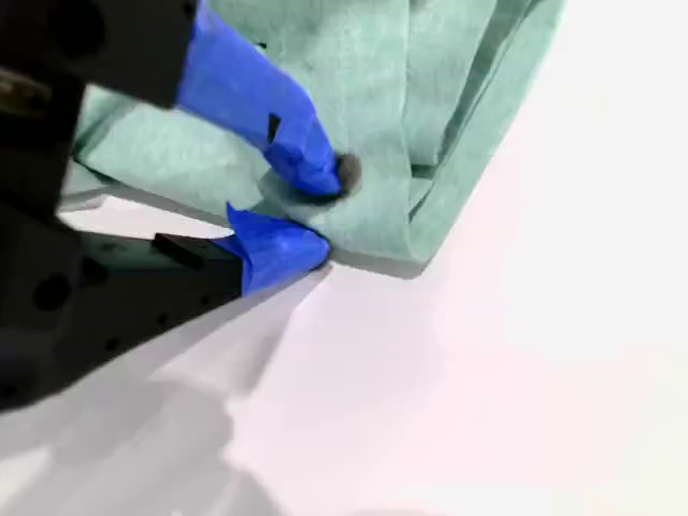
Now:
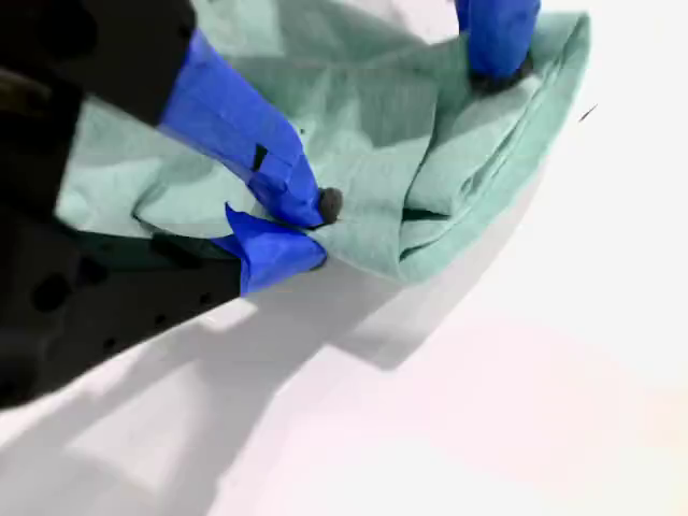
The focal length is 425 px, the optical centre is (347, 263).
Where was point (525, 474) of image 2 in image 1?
out of view
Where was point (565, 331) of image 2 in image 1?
out of view
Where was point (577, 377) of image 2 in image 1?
out of view
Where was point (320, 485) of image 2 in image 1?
out of view
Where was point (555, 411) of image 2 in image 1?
out of view
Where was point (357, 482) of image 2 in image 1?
out of view
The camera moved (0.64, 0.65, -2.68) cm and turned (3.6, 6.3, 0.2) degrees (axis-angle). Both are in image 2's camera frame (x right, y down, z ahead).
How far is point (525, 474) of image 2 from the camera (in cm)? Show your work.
Same point in image 1: out of view, so can't triangulate
Estimated depth ≈ 10.6 cm
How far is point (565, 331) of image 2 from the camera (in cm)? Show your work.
Same point in image 1: out of view, so can't triangulate
Estimated depth ≈ 11.9 cm
